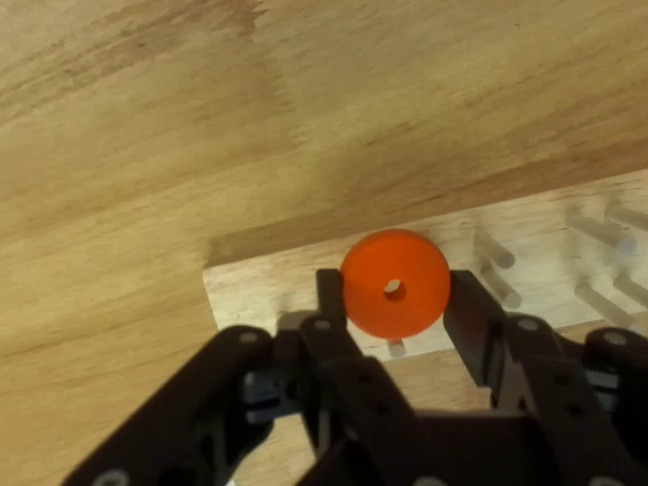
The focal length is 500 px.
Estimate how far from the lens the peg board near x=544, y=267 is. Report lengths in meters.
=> 0.198 meters
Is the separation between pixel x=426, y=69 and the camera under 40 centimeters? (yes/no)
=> Yes
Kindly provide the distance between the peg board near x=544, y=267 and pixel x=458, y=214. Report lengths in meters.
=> 0.041 meters
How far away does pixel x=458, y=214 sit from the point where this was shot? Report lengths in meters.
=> 0.191 meters
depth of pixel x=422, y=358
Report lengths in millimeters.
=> 213 millimeters
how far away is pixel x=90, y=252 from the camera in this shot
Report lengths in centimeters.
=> 20.3 centimeters
